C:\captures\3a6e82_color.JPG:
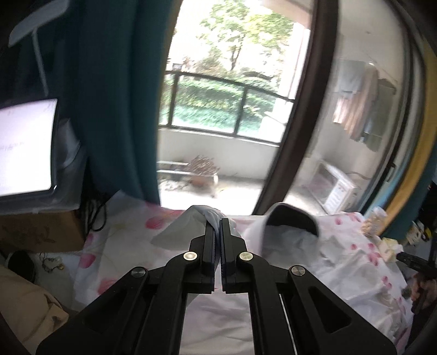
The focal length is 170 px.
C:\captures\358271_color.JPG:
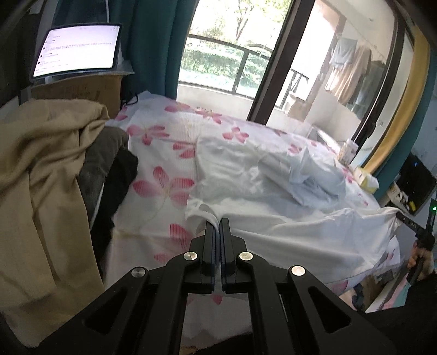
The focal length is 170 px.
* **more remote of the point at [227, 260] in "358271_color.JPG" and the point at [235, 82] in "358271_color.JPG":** the point at [235, 82] in "358271_color.JPG"
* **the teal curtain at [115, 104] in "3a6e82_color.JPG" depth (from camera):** 0.20 metres
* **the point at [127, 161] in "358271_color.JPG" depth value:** 0.22 metres
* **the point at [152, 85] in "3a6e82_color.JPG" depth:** 0.20 metres
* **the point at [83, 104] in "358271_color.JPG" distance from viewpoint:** 0.17 metres
